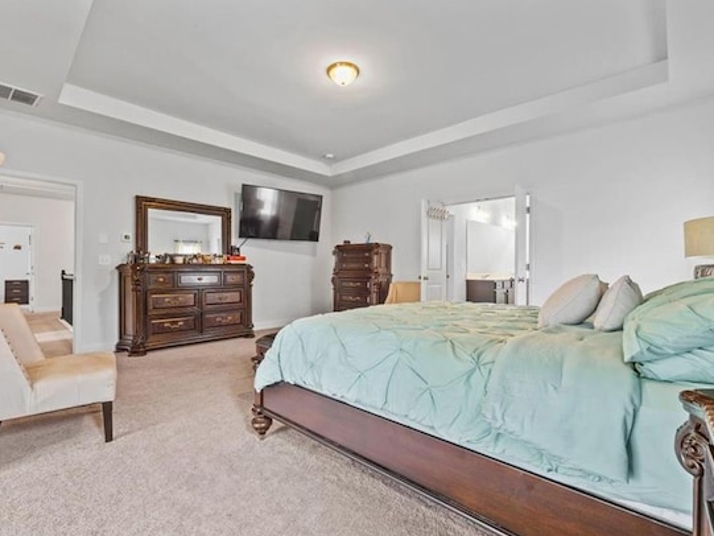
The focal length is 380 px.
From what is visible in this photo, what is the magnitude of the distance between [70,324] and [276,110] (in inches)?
208

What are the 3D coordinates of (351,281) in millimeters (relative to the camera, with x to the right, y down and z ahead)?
(-87, 207, 5627)

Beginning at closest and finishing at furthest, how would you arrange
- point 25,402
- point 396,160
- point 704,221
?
1. point 25,402
2. point 704,221
3. point 396,160

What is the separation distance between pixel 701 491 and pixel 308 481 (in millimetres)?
1466

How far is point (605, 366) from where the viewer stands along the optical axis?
1188 mm

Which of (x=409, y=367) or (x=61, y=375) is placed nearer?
(x=409, y=367)

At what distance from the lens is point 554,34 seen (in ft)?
9.33

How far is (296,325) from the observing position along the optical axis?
2187 millimetres

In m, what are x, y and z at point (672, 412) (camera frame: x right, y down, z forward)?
(0.86, 0.39, 1.05)

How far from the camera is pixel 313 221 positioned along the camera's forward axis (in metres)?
6.42

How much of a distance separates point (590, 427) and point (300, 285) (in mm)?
5721

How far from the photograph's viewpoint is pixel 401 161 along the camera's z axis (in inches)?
212

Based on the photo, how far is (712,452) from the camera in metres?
0.60

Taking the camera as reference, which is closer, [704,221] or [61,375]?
[61,375]

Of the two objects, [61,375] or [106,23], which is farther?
[106,23]

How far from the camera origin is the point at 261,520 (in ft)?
4.92

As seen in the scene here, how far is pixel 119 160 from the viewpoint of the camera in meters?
4.54

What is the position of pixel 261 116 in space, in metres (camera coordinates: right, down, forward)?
(-1.09, -1.72, 4.30)

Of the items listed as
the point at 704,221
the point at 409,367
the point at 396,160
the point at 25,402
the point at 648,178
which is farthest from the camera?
the point at 396,160

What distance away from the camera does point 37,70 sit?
2987 mm

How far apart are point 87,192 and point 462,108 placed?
4333mm

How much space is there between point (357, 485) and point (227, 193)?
479 cm

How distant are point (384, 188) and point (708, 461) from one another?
5766 mm
